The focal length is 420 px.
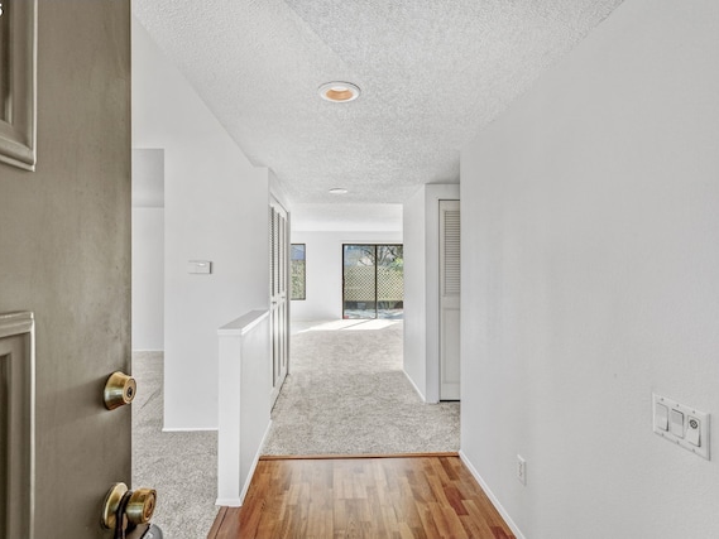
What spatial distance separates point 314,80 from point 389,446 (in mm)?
2461

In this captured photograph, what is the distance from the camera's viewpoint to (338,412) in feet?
12.2

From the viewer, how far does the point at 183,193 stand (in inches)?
135

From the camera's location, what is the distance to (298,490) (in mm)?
2437

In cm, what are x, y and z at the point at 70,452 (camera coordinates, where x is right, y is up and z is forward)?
(-39, -25, 56)

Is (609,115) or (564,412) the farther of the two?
(564,412)

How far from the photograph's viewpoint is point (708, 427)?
1.02m

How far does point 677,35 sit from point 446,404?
11.2 ft

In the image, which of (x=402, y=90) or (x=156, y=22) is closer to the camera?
(x=156, y=22)

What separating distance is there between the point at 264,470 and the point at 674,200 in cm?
256

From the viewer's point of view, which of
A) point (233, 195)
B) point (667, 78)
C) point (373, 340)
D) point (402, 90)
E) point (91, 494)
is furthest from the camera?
point (373, 340)

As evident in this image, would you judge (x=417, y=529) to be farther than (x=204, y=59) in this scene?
Yes

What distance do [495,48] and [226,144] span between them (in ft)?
7.99

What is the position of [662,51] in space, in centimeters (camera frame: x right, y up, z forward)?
(82, 59, 116)

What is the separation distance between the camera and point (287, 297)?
4.91 metres

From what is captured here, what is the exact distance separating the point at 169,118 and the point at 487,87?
2629 mm

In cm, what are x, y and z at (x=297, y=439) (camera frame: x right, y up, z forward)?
(-46, -127, 314)

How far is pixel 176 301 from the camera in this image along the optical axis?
345 centimetres

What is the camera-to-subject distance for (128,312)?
747 millimetres

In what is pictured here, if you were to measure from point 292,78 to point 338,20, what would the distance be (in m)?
0.50

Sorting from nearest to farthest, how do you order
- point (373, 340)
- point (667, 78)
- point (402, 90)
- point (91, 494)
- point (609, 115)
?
point (91, 494) → point (667, 78) → point (609, 115) → point (402, 90) → point (373, 340)

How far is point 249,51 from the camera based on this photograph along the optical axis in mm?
1622

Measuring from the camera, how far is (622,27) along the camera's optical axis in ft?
4.32
